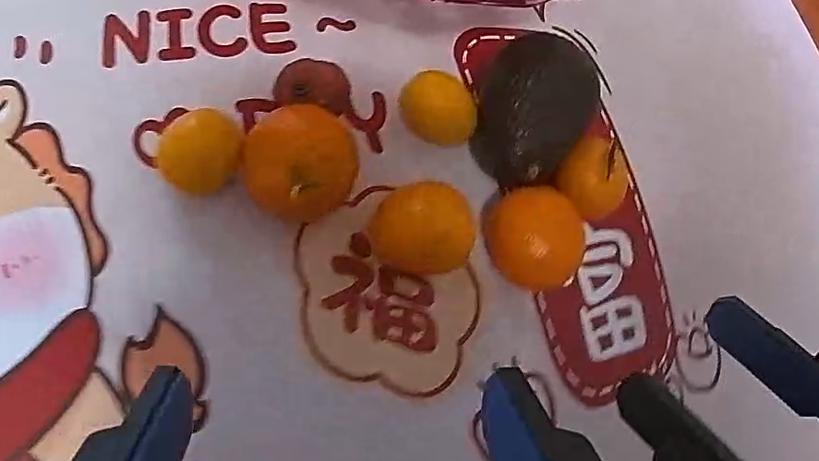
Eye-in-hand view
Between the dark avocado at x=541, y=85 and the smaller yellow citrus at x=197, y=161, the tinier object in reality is the smaller yellow citrus.
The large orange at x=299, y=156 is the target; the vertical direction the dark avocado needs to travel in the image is down.
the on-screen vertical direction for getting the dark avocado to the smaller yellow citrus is down
